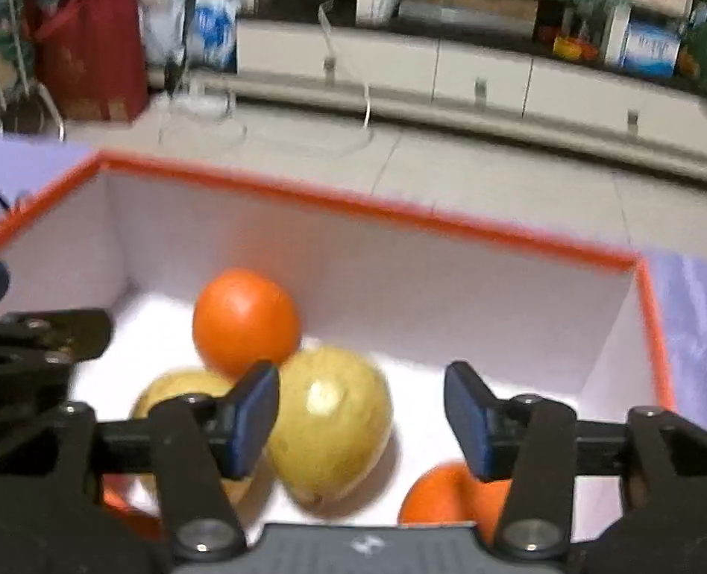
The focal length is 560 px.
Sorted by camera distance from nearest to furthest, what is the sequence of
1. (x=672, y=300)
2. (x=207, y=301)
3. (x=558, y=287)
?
(x=558, y=287)
(x=207, y=301)
(x=672, y=300)

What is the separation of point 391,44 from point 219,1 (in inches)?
21.42

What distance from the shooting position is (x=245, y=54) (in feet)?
4.758

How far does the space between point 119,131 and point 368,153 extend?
72.0 centimetres

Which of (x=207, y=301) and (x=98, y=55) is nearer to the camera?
(x=207, y=301)

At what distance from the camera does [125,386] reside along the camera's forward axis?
0.933 feet

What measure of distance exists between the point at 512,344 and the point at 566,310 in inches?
1.39

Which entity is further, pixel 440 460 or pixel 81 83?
pixel 81 83

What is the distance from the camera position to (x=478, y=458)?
0.105 m

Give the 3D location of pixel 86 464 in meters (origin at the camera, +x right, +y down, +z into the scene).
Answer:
(-0.038, 0.026, 0.071)

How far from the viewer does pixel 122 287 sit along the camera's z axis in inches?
13.07

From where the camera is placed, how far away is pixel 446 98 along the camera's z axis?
1372 mm

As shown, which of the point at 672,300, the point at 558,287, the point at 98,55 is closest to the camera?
the point at 558,287

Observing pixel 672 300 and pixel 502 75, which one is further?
pixel 502 75

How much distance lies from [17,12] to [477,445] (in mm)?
1534

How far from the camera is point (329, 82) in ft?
4.714

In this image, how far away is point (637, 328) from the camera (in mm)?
213

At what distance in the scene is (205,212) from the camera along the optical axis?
0.281m

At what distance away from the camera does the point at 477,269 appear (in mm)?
253

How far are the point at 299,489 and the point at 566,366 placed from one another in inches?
5.83

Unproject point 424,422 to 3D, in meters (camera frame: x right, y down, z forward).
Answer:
(0.036, 0.069, 0.277)

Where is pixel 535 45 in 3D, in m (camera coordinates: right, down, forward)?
(0.463, -0.612, 1.269)

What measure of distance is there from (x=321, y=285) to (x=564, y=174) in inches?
48.26
